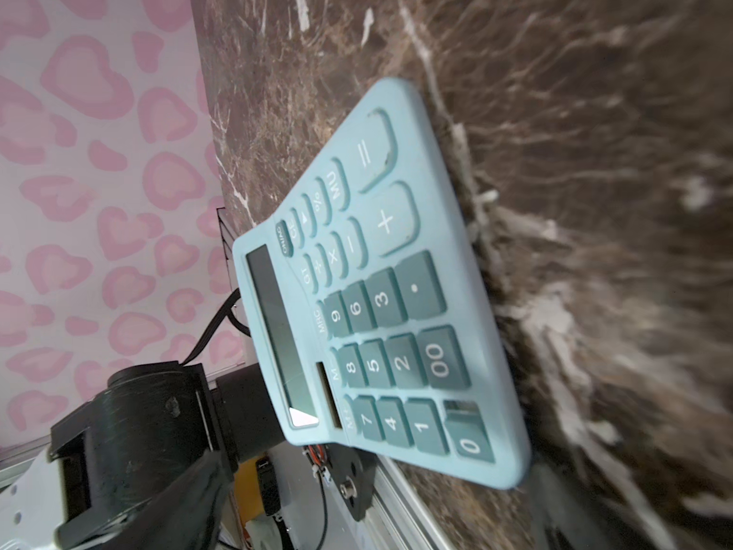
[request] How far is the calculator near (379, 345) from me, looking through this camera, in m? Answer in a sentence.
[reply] From where the picture was taken, the calculator near (379, 345) is about 0.111 meters away.
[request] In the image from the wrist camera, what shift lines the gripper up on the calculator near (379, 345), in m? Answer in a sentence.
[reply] Aiming the tool tip at the calculator near (379, 345) without moving forward requires 0.001 meters right and 0.021 meters up.
